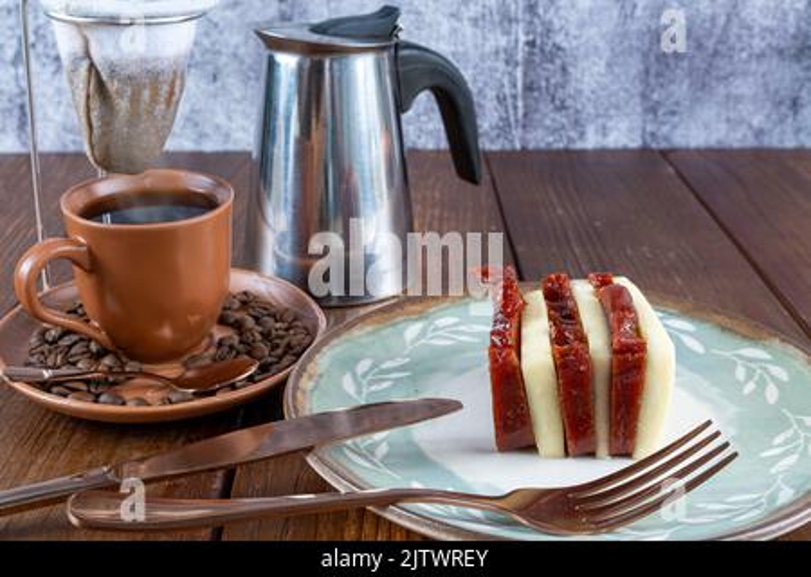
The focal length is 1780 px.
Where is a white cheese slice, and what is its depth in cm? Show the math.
Position in the image: (653, 374)
Endpoints: (633, 283), (655, 451)
Apparent span = √((655 - 633)² + (451 - 283)²) = 169 px
Physical span ≈ 5.5 cm
Distance = focal length · physical span / apparent span = 1780 · 5.5 / 169 = 57.9 cm
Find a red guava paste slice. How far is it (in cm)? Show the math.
Position in the image: (572, 366)
Endpoints: (557, 274), (584, 453)
Apparent span = √((584 - 557)² + (453 - 274)²) = 181 px
Physical span ≈ 5.9 cm
Distance = focal length · physical span / apparent span = 1780 · 5.9 / 181 = 58.0 cm
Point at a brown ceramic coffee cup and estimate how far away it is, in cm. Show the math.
Position in the image: (141, 264)
Endpoints: (26, 309), (229, 228)
Apparent span = √((229 - 26)² + (309 - 228)²) = 219 px
Physical span ≈ 7.7 cm
Distance = focal length · physical span / apparent span = 1780 · 7.7 / 219 = 62.6 cm
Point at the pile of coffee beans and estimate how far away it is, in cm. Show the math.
Position in the image: (242, 339)
Endpoints: (26, 365), (310, 336)
Apparent span = √((310 - 26)² + (365 - 336)²) = 285 px
Physical span ≈ 10.4 cm
Distance = focal length · physical span / apparent span = 1780 · 10.4 / 285 = 65.0 cm
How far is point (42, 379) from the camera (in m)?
0.61
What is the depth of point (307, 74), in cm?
71.3
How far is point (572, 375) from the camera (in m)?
0.58
